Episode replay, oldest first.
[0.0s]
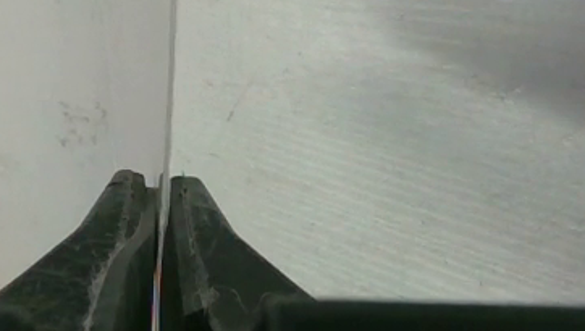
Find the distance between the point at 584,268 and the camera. Around 6.9 inches.
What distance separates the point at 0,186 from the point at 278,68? I'd say 7.1 inches.
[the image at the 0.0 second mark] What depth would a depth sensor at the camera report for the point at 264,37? Roughly 7.5 inches.
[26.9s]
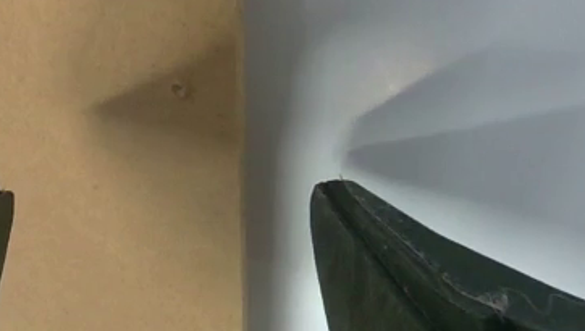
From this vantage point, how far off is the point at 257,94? Roughly 6.7 inches from the viewpoint.
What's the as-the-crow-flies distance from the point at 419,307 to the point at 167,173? Estimated: 4.3 inches.
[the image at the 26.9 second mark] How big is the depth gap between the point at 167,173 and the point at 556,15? My estimate is 2.2 inches.
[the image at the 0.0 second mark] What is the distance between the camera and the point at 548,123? Its depth is about 6.4 inches.
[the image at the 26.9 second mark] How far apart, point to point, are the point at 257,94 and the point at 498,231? 2.4 inches or so.
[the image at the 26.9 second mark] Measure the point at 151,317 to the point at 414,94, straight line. They're about 4.7 inches apart.
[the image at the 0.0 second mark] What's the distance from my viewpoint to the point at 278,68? I'd estimate 7.6 inches.
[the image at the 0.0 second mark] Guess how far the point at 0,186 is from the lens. Roughly 12.3 inches.
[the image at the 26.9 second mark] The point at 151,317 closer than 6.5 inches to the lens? no
